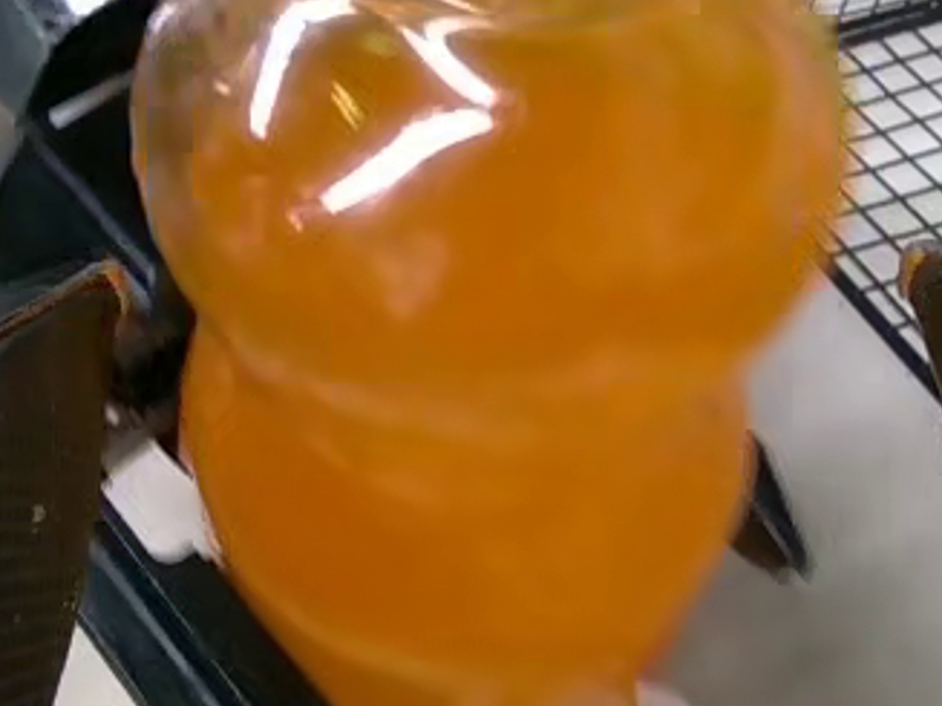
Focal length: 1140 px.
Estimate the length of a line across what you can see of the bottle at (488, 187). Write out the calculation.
Actual size ~ 5.7 cm
Edges: (142, 187), (836, 187)
Apparent size = 836 - 142 = 694 px
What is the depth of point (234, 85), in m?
0.085
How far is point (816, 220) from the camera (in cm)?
9.2
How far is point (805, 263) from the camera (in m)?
0.092
